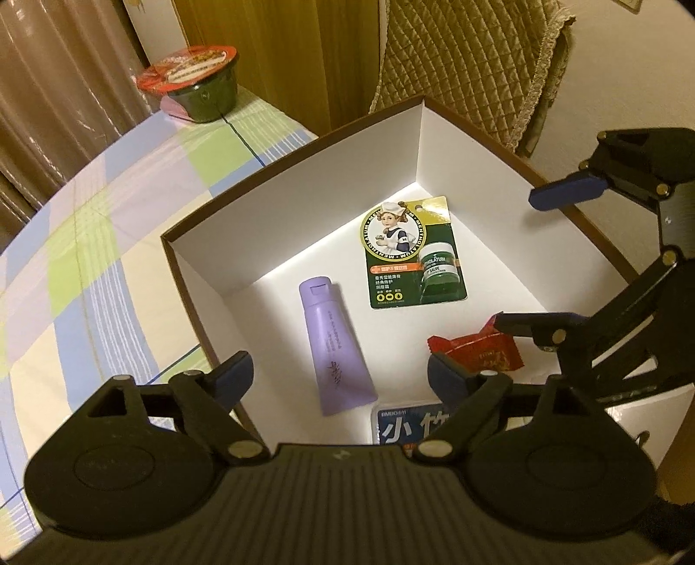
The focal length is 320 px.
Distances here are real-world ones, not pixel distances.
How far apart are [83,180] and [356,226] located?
0.505 m

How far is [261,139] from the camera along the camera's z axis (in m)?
0.404

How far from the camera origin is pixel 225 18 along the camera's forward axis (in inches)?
17.71

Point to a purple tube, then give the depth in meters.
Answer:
(334,343), 0.255 meters

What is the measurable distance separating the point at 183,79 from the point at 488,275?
46.6cm

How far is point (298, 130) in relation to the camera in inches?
15.95

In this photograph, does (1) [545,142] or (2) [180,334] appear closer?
(2) [180,334]

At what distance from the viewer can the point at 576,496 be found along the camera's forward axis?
0.114ft

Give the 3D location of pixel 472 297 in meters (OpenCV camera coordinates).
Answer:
(0.120, 0.019, 0.280)

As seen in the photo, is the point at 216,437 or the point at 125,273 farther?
the point at 125,273

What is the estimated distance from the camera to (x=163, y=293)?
0.315 metres

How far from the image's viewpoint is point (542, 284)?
0.823 ft

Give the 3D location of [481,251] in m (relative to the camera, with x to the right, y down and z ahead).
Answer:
(0.138, -0.025, 0.299)

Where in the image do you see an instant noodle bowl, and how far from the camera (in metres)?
(195, 82), 0.351 metres

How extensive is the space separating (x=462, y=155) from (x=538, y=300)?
153mm

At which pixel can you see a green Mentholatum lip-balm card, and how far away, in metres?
(413, 257), 0.303 metres

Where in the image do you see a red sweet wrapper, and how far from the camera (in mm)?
[473,354], 231 mm

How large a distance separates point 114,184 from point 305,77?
529mm

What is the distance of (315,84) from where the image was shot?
73.3 cm

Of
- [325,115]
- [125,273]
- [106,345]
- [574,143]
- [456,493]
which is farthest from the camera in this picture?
[325,115]

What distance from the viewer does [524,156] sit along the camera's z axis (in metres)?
0.641

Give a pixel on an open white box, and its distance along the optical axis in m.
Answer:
[369, 173], 0.288 m

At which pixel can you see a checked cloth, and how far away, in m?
(108,239), 0.357 m
